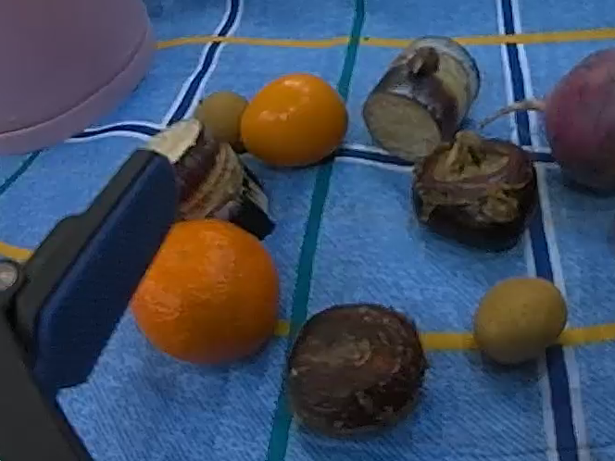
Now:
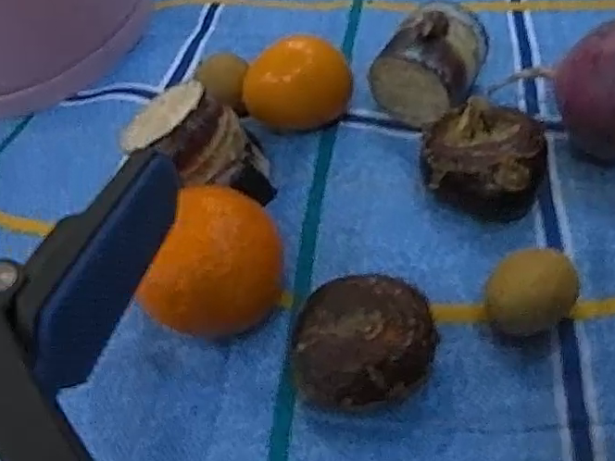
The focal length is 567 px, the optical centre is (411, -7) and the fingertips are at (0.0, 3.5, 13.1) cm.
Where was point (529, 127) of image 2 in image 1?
[519, 159]
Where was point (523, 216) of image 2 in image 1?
[514, 245]
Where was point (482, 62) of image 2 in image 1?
[473, 96]
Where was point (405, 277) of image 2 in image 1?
[397, 306]
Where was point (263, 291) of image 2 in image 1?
[260, 320]
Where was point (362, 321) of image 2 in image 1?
[351, 349]
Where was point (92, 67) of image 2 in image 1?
[97, 104]
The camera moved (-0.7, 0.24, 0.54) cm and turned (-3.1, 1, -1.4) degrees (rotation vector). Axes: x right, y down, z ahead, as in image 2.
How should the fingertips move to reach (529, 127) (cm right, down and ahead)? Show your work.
Same point in image 1: (519, 159)
Lens distortion: small
With the camera's turn undone = (519, 159) rotated by (3.1, -1, 1.4) degrees = (504, 128)
Disparity in x = 504 − 529 = -25 px
Pixels from centre = 504 − 411 = 93 px
Depth = (focal length × move right − pixels from centre × move ahead) ÷ disparity = (567 × (-0.7) − 93 × 0.54) ÷ (-25) = (-396.9 − 50.22) ÷ (-25) = -447.12 ÷ (-25) = 17.9 cm
Right of the camera ≈ 3.9 cm
Down from the camera ≈ 4.4 cm
Offset = (right, down, depth) − fingertips = (3.9, 4.4, 17.9) − (0.0, 3.5, 13.1) = (3.9, 0.9, 4.8) cm
If I closed now, would that point be between the fingertips? no
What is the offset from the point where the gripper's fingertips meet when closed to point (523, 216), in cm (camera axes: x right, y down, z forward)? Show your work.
Same point in image 1: (514, 245)
Lens distortion: noticeable, but triangulation still works here
With the camera's turn undone = (514, 245) rotated by (3.1, -1, 1.4) degrees = (496, 211)
Disparity in x = 496 − 523 = -27 px
Pixels from centre = 496 − 411 = 85 px
Depth = (focal length × move right − pixels from centre × move ahead) ÷ disparity = (567 × (-0.7) − 85 × 0.54) ÷ (-27) = (-396.9 − 45.9) ÷ (-27) = -442.8 ÷ (-27) = 16.4 cm
Right of the camera ≈ 3.5 cm
Down from the camera ≈ 6.9 cm
Offset = (right, down, depth) − fingertips = (3.5, 6.9, 16.4) − (0.0, 3.5, 13.1) = (3.5, 3.4, 3.3) cm
If I closed now, would that point be between the fingertips? no
